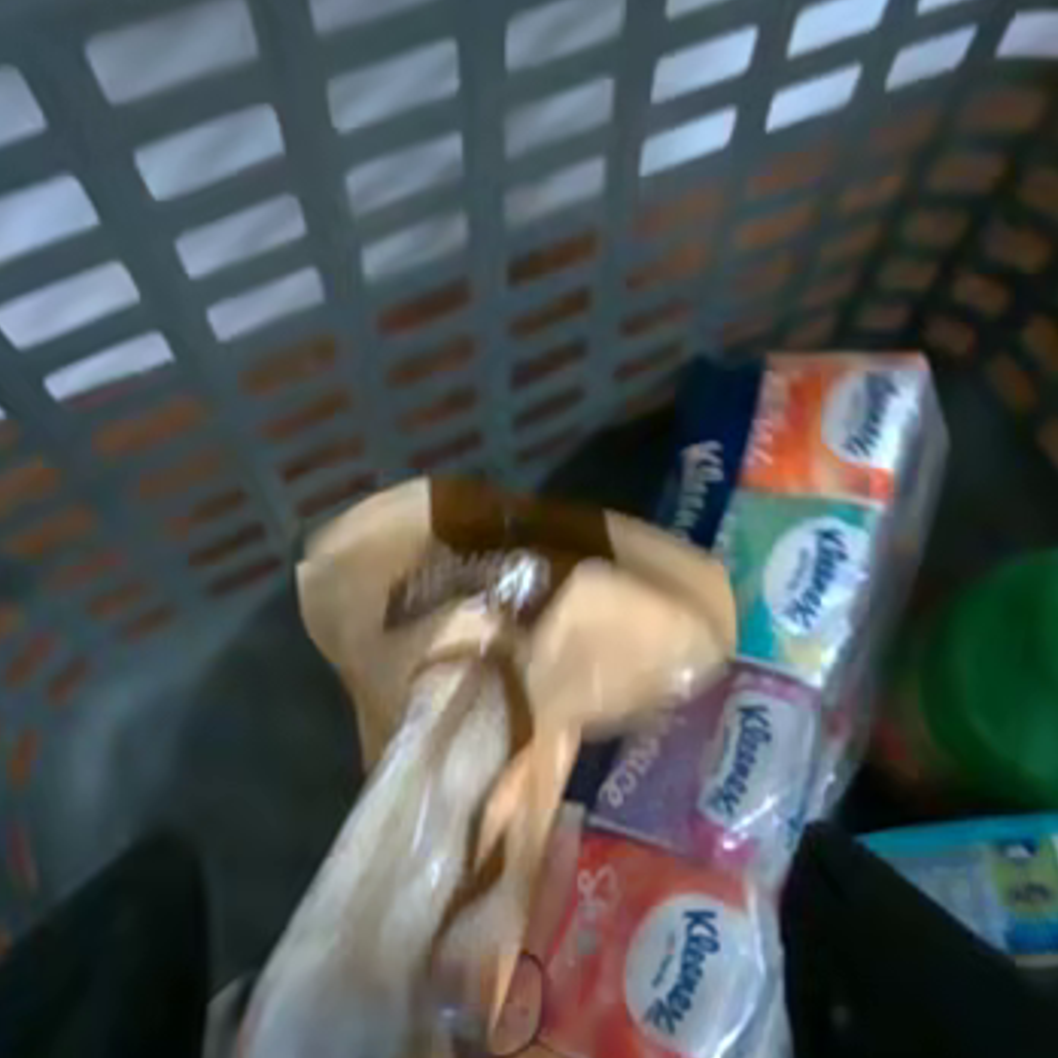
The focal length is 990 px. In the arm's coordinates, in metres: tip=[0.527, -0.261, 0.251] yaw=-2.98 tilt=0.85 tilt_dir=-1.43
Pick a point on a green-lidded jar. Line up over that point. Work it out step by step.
Green-lidded jar: at (1053, 682)
Spot straight below the gripper: (503, 918)
Error right in the picture ≈ 0.138 m
Error up in the picture ≈ 0.057 m
Picture right, in the arm's axes = (cos(yaw), sin(yaw)) = (cos(-2.98), sin(-2.98)) = (-0.987, -0.161)
Picture up, in the arm's axes = (-sin(yaw), cos(yaw)) = (0.161, -0.987)
Move = error right × picture right + error up × picture up = 0.138 × (-0.987, -0.161) + 0.057 × (0.161, -0.987) = (-0.127, -0.078) m
New position = tip + move = (0.527, -0.261) + (-0.127, -0.078) = (0.400, -0.339) m
Distance to move = √((-0.127)² + (-0.078)²) = 0.149 m
Lined up already (within 0.02 m)? 0.149 ≥ 0.02, so no
